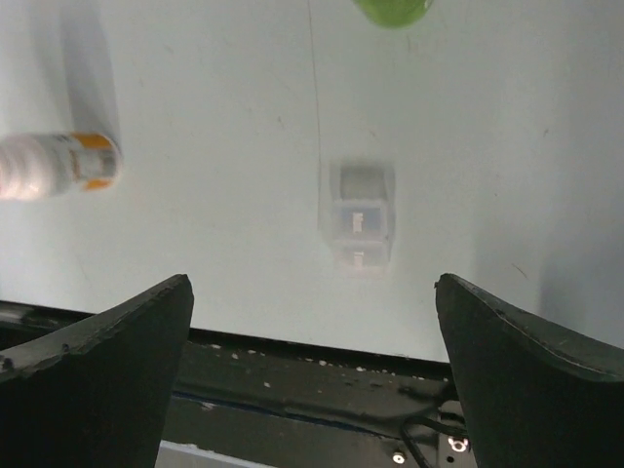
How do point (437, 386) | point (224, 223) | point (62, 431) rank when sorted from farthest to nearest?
point (224, 223)
point (437, 386)
point (62, 431)

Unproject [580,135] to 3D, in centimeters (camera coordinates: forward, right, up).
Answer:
(25.8, 16.7, 6.2)

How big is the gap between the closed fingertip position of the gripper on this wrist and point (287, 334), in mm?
225

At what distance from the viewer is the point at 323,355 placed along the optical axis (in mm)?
356

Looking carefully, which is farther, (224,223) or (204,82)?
(224,223)

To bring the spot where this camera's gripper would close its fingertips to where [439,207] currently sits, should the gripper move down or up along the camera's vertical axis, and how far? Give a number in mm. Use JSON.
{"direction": "up", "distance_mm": 37}

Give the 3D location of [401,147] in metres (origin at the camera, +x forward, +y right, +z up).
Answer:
(0.294, 0.063, 0.061)

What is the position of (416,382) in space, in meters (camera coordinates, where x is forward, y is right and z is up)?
(0.332, 0.083, -0.118)

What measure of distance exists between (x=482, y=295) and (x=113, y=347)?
0.095 meters

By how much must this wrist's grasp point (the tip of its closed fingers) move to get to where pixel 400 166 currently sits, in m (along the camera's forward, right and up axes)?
(0.148, 0.062, 0.066)

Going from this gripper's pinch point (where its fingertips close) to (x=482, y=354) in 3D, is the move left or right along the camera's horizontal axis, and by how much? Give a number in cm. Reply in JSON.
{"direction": "right", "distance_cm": 4.4}

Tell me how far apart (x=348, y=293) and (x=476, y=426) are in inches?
8.75

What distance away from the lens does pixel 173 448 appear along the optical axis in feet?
1.433

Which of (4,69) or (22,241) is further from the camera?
(22,241)

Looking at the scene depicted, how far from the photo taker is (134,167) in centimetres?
37.0

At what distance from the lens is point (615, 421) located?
0.198 ft

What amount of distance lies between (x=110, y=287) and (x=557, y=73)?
413 millimetres

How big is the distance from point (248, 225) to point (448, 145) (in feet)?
0.549

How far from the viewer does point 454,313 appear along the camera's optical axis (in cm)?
12.9

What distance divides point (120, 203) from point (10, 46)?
0.174 m

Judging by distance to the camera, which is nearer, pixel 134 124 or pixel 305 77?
pixel 305 77

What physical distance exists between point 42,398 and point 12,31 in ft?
1.428

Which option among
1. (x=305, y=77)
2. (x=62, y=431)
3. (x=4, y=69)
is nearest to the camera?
(x=62, y=431)

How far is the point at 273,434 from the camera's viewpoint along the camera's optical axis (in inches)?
15.30

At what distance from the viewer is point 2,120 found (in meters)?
0.405

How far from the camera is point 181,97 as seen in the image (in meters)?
0.339

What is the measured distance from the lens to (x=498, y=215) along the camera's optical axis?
28.5cm
